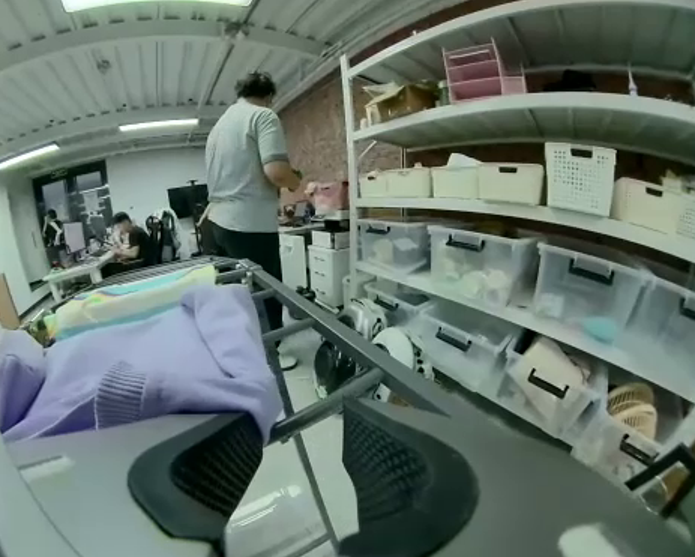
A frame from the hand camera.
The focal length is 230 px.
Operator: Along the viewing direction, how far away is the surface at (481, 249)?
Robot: About 85cm
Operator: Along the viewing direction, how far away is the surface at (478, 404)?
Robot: About 110cm
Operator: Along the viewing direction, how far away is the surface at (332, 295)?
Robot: About 207cm
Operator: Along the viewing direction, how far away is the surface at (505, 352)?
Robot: About 87cm
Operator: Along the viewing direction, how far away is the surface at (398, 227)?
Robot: About 120cm
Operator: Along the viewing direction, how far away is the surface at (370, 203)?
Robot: About 135cm
